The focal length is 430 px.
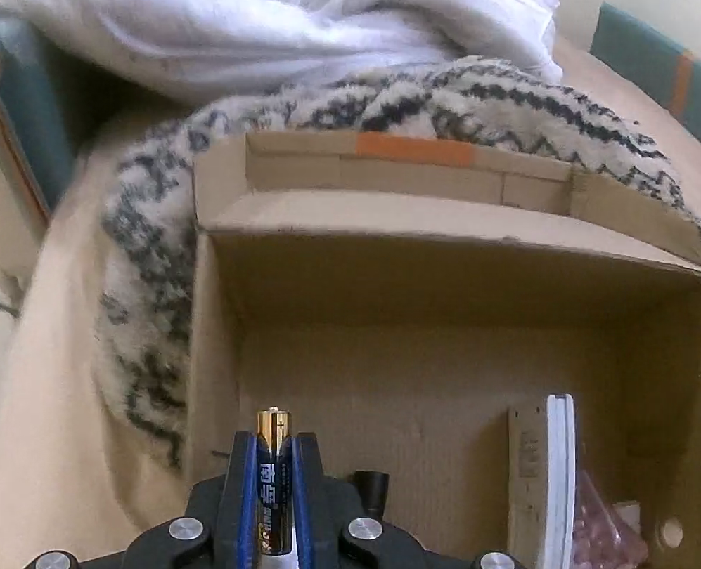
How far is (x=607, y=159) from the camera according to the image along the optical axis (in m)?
0.394

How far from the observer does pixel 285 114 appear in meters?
0.373

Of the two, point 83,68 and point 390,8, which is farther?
point 390,8

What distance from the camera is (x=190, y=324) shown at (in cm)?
22.6

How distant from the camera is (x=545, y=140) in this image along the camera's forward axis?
1.263 ft

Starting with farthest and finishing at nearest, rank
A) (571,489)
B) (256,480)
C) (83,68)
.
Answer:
(83,68) → (571,489) → (256,480)

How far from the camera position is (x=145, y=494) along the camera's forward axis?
21.0 cm

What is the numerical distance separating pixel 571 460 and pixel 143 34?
0.493 m

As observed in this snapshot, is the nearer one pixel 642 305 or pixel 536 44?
pixel 642 305

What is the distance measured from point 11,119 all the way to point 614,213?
0.544 metres

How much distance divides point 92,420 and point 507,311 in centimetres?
27.1

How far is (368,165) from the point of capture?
13.06 inches

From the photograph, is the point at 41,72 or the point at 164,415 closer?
the point at 164,415

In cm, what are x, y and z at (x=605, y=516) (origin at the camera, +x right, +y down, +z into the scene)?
(16.6, 13.4, 20.6)

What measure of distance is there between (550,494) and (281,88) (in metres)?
0.450

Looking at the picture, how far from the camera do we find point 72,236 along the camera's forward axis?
0.360 meters

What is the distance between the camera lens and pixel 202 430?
141mm

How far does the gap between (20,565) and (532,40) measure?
88.6 centimetres

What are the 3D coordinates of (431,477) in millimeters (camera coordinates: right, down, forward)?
(50, 108, 229)

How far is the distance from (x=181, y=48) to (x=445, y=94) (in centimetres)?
26.9

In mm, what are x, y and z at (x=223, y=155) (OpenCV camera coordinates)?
(-65, -70, 217)

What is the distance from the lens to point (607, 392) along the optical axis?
0.266 metres

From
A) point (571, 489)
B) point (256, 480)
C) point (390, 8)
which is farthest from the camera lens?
point (390, 8)
